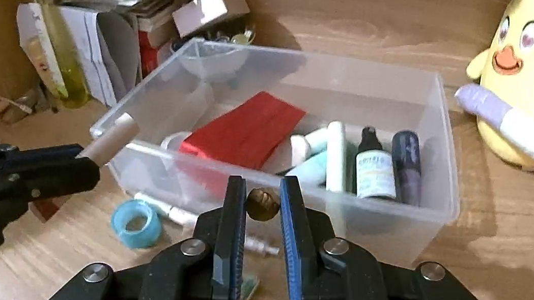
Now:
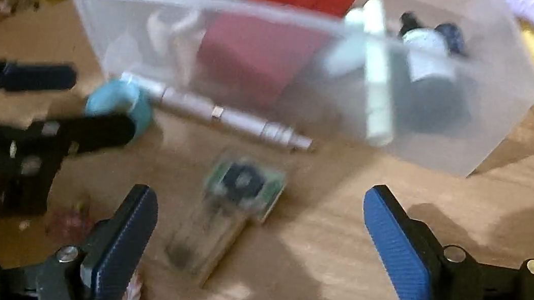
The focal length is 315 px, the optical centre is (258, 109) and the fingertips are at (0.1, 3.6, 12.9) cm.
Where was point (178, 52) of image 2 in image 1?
[177, 174]
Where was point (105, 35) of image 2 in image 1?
[120, 160]
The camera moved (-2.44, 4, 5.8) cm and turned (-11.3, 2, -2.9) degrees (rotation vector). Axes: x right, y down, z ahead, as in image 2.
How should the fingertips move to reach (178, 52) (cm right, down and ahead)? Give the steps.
In image 1: (177, 174)
Lens distortion: too large to triangulate
Estimated depth ≈ 16.7 cm
Right of the camera ≈ -4.4 cm
Down from the camera ≈ -3.1 cm
From the fingertips = (right, down, depth) - fingertips = (-4.4, -3.1, 16.7) - (0.1, 3.6, 12.9) = (-4.5, -6.7, 3.8) cm
Between the fingers? no
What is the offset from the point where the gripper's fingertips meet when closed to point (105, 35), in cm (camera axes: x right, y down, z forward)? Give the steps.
In image 1: (120, 160)
Lens distortion: too large to triangulate
Estimated depth ≈ 17.8 cm
Right of the camera ≈ -9.7 cm
Down from the camera ≈ -4.6 cm
From the fingertips = (right, down, depth) - fingertips = (-9.7, -4.6, 17.8) - (0.1, 3.6, 12.9) = (-9.8, -8.2, 4.9) cm
Between the fingers? no
